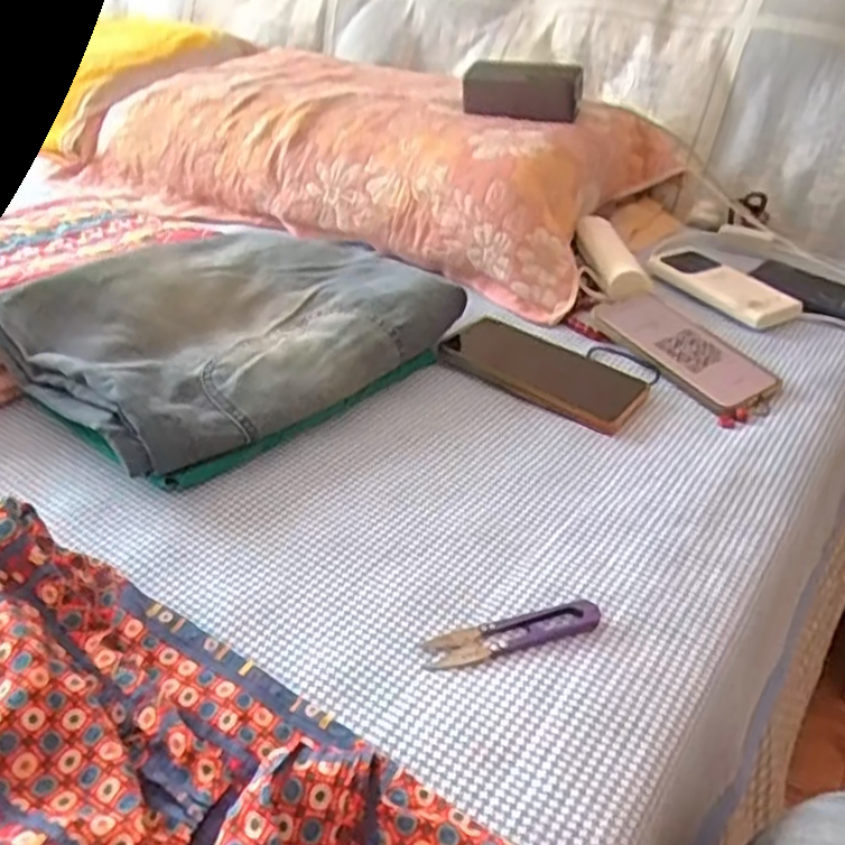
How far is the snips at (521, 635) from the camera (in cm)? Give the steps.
Edges: (427, 659), (600, 615)
True span ≈ 9.8 cm
Span in pixels = √((600 - 427)² + (659 - 615)²) = 179 px
Focal length ≈ 790 px
Depth = focal length × true span / span in pixels = 790 × 9.8 / 179 = 43.3 cm
